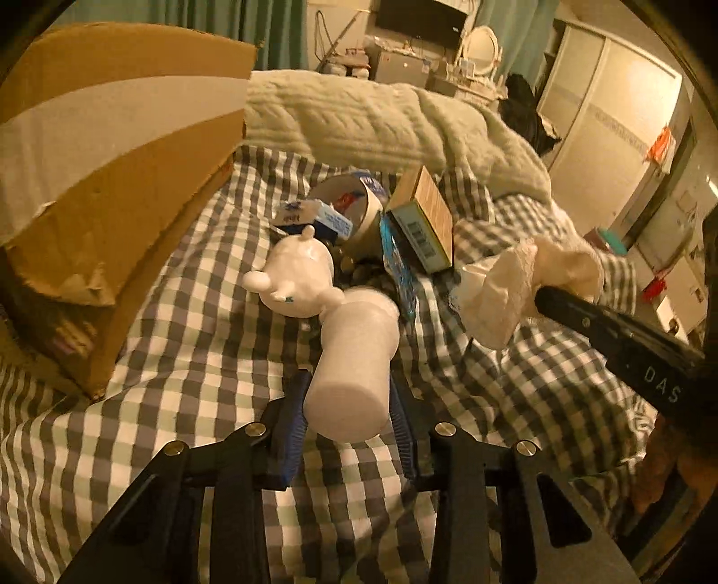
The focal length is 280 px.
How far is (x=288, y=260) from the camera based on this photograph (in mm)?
158

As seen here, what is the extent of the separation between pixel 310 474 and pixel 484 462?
8.9 cm

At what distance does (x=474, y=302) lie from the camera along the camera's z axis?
143 millimetres

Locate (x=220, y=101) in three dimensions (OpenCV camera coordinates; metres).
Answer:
(-0.097, -0.156, 0.149)

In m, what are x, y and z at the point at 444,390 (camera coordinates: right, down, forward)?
(0.065, 0.056, 0.174)

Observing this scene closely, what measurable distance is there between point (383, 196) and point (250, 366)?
0.20 metres

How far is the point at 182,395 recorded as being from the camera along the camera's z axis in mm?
113

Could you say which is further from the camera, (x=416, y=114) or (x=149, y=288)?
(x=416, y=114)

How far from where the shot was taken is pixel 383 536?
0.09 meters

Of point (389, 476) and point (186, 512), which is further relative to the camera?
point (389, 476)

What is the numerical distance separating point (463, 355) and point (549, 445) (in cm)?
9.8

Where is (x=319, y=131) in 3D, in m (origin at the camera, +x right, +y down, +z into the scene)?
(-0.035, -0.218, 0.292)

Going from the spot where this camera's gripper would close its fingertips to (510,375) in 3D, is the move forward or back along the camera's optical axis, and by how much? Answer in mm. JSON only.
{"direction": "forward", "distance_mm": 38}

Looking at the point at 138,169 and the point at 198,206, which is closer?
the point at 138,169

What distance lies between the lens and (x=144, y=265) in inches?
5.02

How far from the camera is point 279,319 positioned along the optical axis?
18.1cm

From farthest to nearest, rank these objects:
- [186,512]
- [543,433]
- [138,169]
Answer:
1. [543,433]
2. [138,169]
3. [186,512]

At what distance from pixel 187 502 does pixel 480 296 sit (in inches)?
6.24

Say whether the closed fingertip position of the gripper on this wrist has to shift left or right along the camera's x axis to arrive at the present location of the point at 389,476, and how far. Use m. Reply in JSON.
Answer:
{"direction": "right", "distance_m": 0.022}

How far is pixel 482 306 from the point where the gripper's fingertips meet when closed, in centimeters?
8.3

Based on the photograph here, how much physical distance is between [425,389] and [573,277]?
0.12 meters

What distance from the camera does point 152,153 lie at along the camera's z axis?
9.3 centimetres

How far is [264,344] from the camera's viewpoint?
16.8cm

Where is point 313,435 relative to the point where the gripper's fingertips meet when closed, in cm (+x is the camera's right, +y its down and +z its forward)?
(-1.9, 3.6, 1.0)

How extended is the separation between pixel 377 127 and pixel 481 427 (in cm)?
34.4

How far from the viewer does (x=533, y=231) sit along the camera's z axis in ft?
0.97

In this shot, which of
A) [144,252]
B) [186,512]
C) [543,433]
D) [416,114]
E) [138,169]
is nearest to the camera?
[186,512]
